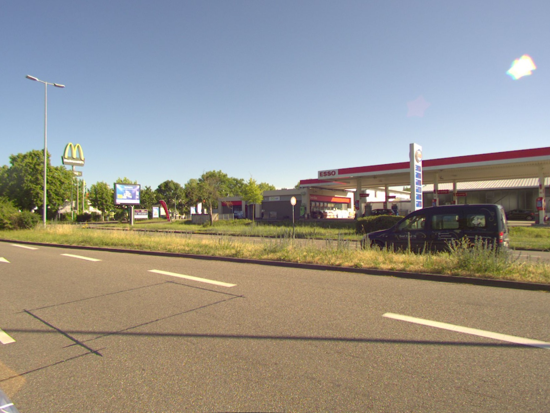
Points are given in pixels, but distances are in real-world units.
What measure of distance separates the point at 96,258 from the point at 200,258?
3625mm

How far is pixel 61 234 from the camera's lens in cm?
1851

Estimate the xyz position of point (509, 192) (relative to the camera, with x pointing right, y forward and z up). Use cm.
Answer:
(3130, 4847, 181)

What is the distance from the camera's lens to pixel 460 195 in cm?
4180

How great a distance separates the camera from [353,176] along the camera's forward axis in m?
36.7

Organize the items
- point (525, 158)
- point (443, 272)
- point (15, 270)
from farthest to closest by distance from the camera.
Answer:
1. point (525, 158)
2. point (15, 270)
3. point (443, 272)

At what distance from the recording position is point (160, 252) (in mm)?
11742

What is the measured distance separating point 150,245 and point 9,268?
14.7 feet

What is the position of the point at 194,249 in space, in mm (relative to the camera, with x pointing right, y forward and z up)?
(-2752, 11545, -1432)

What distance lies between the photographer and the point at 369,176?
1404 inches

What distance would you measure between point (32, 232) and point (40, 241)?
568 cm

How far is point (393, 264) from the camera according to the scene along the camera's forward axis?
8390 mm

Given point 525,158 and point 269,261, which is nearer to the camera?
point 269,261

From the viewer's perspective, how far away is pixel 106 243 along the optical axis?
1423 cm

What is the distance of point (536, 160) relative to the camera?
27.8 meters

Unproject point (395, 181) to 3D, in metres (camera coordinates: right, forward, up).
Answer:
(14.47, 42.69, 2.95)

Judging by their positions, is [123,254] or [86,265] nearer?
[86,265]

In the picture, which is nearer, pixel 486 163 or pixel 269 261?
pixel 269 261

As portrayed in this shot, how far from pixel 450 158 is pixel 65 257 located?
3064cm

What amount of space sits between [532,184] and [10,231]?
192ft

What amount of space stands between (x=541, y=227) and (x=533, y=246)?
20.7 inches

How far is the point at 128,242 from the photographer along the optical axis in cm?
1383

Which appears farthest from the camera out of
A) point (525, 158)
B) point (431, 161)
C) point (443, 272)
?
point (431, 161)
